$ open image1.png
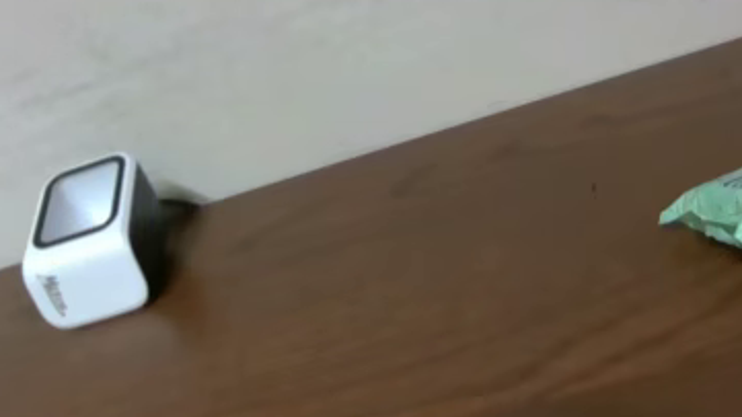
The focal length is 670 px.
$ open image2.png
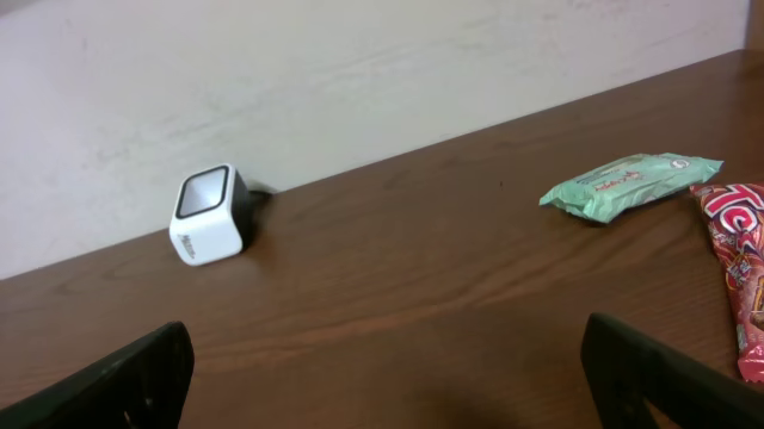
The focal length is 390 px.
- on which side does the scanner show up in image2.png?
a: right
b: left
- b
